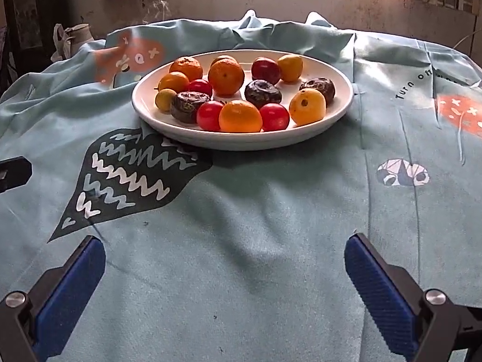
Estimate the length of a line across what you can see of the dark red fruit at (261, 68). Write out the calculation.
Physical span: about 3.8 cm
Opposite edges: (251, 66), (280, 73)
Span in the image = sqrt((280 - 251)^2 + (73 - 66)^2) = 30 px
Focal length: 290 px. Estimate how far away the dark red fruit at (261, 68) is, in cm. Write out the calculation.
Distance = focal length * physical span / span in the image = 290 * 3.8 / 30 = 36.7 cm
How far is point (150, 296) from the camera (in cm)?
15.9
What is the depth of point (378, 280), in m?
0.077
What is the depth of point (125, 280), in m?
0.169
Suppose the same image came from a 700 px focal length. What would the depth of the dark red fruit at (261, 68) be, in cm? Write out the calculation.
Distance = focal length * physical span / span in the image = 700 * 3.8 / 30 = 88.7 cm
